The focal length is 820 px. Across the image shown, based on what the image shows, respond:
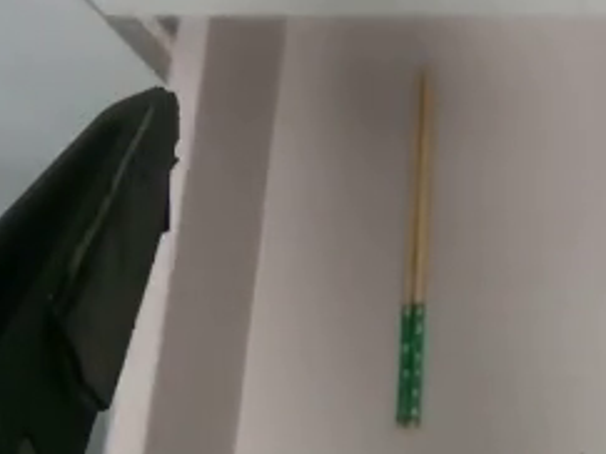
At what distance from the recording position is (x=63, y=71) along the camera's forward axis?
1.459ft

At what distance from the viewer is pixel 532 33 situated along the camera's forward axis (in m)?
0.548

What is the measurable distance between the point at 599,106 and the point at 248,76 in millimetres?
237

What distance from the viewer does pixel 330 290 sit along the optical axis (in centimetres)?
54.3

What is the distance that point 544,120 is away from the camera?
53.6 centimetres

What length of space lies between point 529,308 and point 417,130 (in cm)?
14.2

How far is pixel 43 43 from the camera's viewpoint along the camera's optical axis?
1.353 feet

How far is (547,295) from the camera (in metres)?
0.525

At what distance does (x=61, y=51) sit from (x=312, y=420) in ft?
0.875

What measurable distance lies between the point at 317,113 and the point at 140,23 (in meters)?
0.197

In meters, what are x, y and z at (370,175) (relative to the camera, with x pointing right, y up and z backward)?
(0.047, 0.035, -0.559)

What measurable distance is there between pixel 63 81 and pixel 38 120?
0.076 meters

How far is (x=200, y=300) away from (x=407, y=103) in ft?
0.682

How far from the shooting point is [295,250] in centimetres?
54.7

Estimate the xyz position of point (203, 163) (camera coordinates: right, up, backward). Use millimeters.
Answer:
(-51, 34, -439)

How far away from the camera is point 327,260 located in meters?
0.546

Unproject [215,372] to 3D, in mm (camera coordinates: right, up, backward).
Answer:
(-47, -81, -482)

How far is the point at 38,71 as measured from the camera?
1.468 feet
